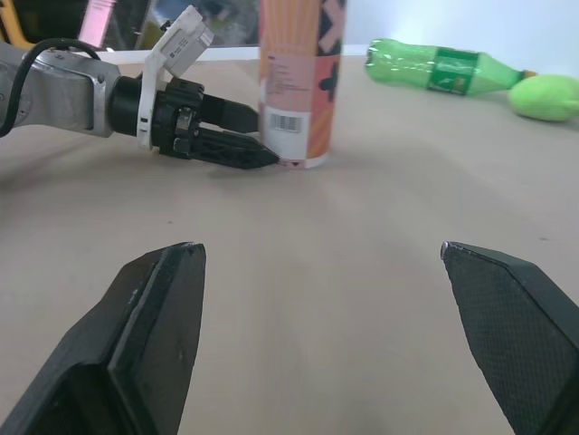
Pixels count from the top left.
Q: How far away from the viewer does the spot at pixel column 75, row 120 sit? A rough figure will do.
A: 286 mm
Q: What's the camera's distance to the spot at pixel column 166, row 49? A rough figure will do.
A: 275 mm
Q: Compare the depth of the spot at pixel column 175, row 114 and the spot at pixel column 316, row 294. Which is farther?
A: The spot at pixel column 175, row 114
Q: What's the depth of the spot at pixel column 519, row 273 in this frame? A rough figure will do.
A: 73 mm
